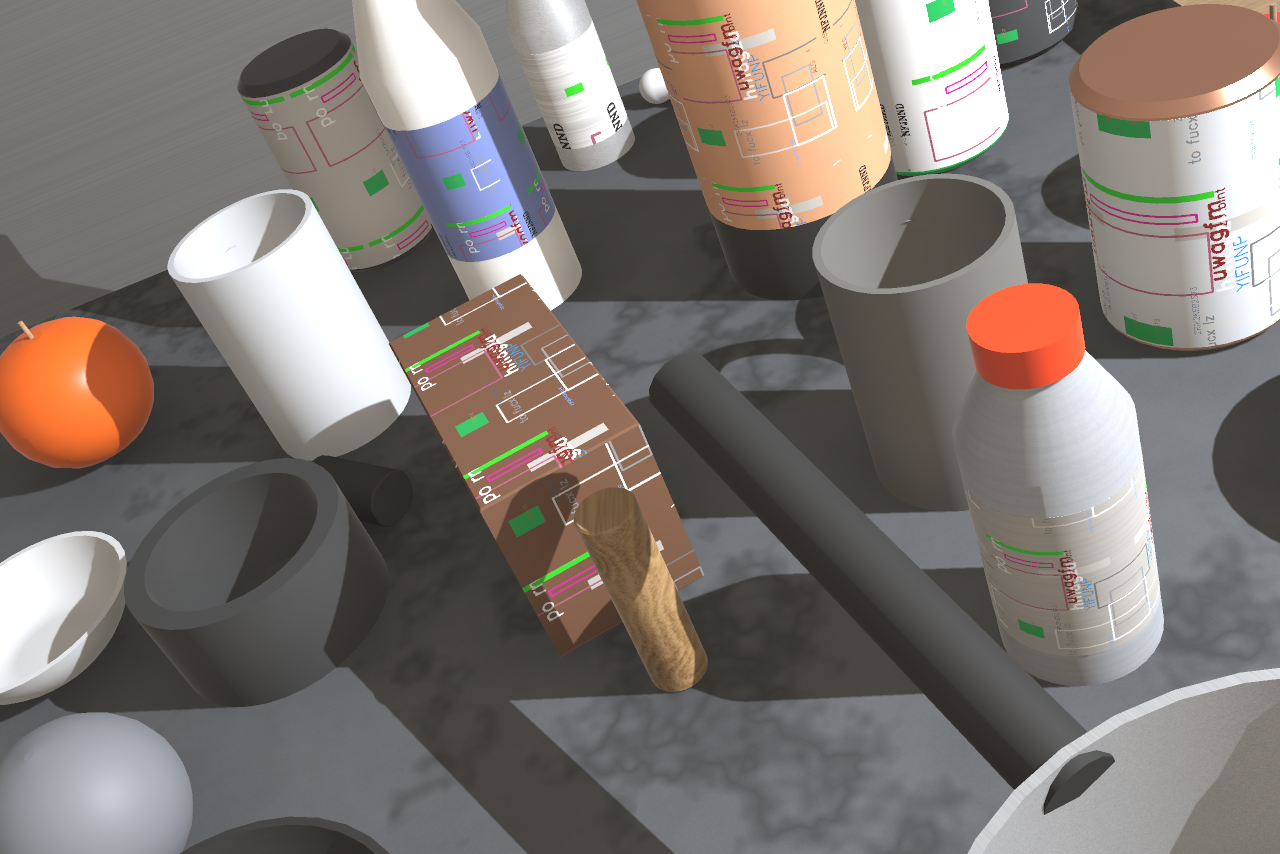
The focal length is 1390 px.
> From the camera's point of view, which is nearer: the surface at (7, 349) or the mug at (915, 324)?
mug at (915, 324)
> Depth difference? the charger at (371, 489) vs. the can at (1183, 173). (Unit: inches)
4.7
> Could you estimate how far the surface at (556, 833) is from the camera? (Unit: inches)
18.2
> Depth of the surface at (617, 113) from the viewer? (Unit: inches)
31.3
